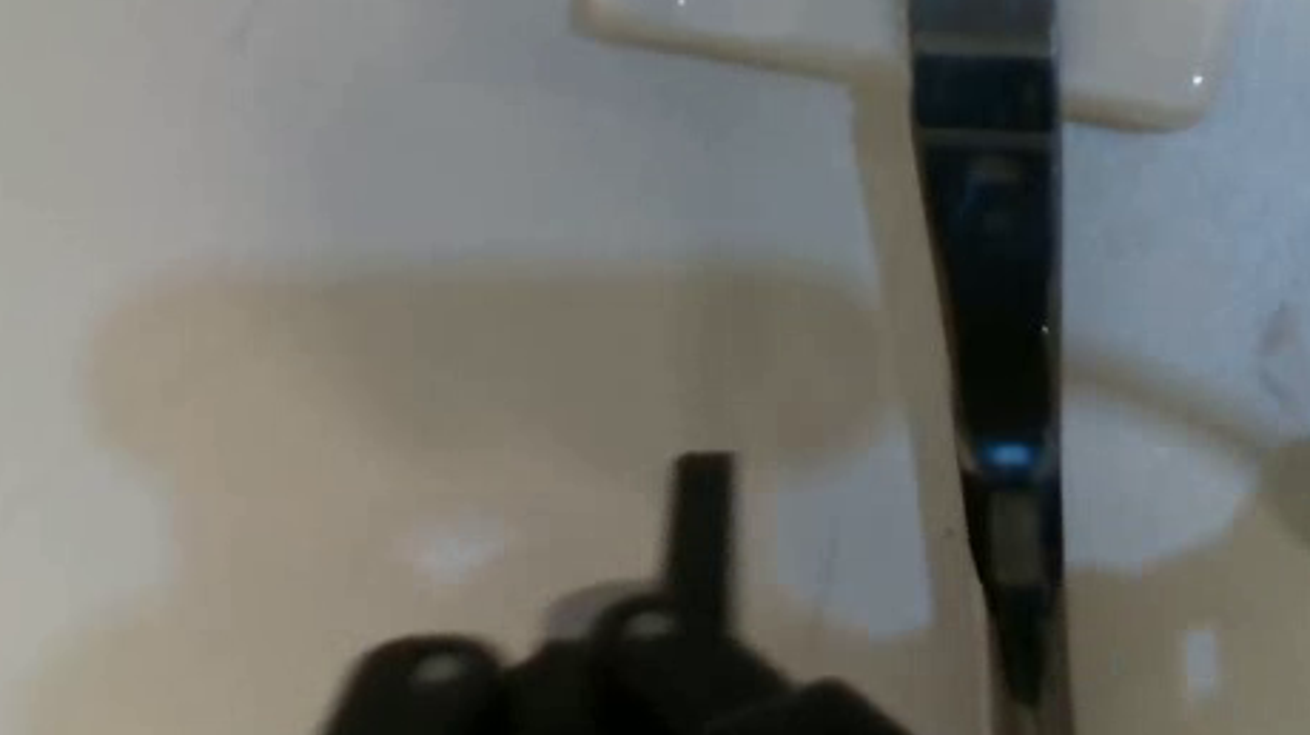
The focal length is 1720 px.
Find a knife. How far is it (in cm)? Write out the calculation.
Location: (1001, 249)
Endpoints: (917, 163), (1056, 159)
Size in the image = √((1056 − 917)² + (163 − 159)²) = 139 px
True size ≈ 1.5 cm
Distance = focal length × true size / size in the image = 1720 × 1.5 / 139 = 18.6 cm
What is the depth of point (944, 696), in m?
0.212
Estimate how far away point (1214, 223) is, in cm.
21.3
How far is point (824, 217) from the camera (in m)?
0.216
